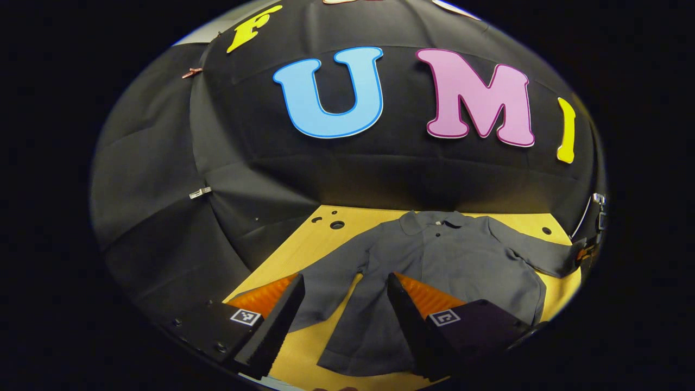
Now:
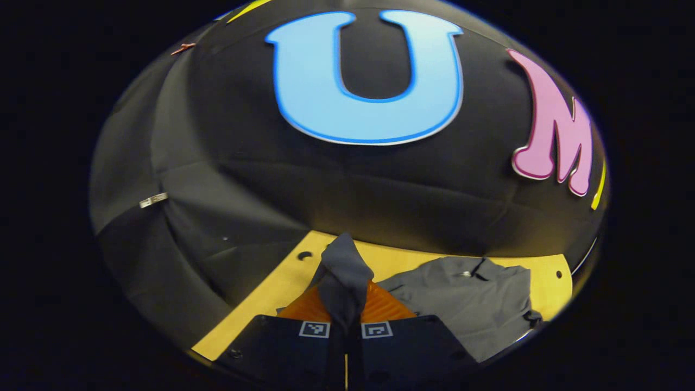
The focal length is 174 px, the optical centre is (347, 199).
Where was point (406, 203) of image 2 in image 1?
[372, 169]
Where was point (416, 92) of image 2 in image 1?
[359, 106]
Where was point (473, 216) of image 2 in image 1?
[421, 172]
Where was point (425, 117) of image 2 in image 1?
[367, 118]
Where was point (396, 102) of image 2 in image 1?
[349, 112]
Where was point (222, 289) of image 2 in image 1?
[253, 262]
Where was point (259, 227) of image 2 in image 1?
[283, 206]
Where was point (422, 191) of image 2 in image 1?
[378, 159]
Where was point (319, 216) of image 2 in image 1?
[325, 192]
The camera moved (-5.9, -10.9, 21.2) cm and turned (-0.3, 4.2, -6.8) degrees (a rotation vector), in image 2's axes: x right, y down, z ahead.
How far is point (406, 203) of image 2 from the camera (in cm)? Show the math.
In image 1: (372, 169)
Lens distortion: small
With the camera's turn undone = (372, 169) rotated by (0.3, -4.2, 6.8) degrees = (363, 171)
Disparity in x = 363 - 406 = -43 px
Pixels from centre = 363 - 347 = 16 px
Depth = (focal length × move right - pixels from centre × move ahead) / disparity = (174 × (-5.9) - 16 × 21.2) / (-43) = (-1026.6 - 339.2) / (-43) = -1365.8 / (-43) = 31.8 cm
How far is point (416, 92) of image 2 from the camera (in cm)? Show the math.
In image 1: (359, 106)
Lens distortion: too large to triangulate
Estimated depth ≈ 18.2 cm
